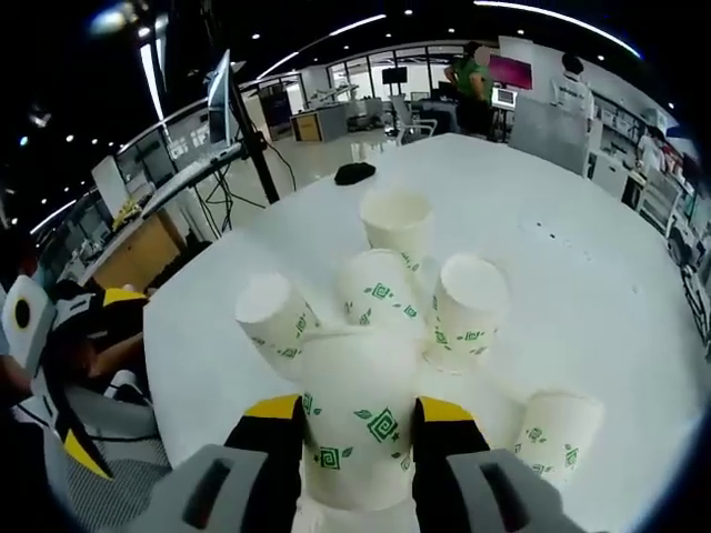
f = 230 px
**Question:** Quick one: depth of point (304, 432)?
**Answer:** 8.9 cm.

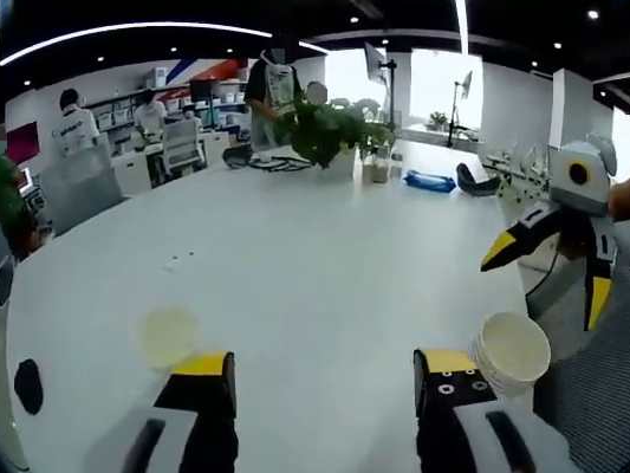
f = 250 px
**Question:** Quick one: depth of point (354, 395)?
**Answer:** 21.8 cm.

